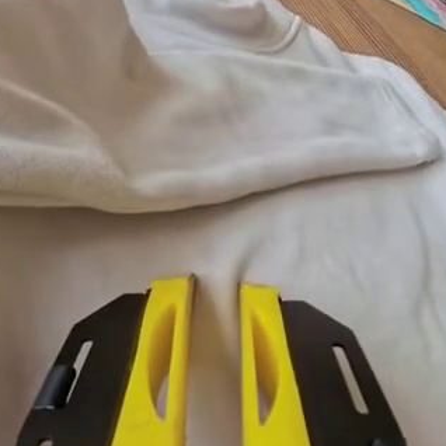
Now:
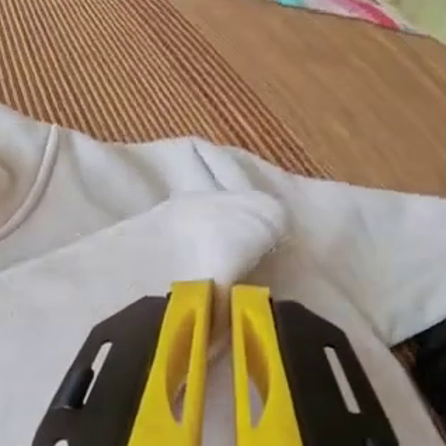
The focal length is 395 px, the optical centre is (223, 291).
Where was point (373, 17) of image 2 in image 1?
out of view
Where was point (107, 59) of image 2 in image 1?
[309, 6]
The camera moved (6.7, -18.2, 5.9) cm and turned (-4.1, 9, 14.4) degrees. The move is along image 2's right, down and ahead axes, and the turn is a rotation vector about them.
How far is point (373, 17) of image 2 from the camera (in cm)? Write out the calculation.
Same point in image 1: out of view, so can't triangulate
Estimated depth ~ 79.4 cm
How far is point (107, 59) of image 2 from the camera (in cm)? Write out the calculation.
Same point in image 1: (309, 6)
Lens distortion: too large to triangulate
Estimated depth ~ 36.6 cm
